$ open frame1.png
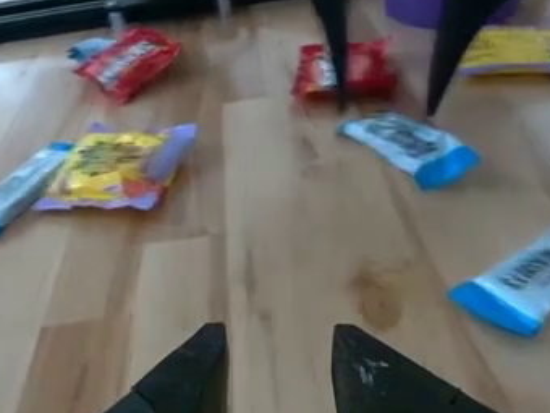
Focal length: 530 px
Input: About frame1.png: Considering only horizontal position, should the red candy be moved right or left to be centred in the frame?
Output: right
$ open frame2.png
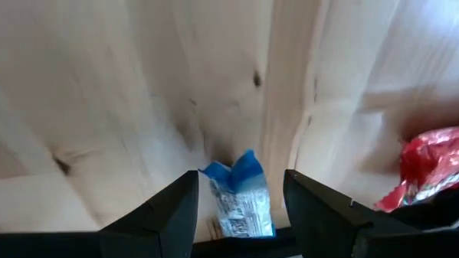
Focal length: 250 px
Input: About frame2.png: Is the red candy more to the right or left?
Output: right
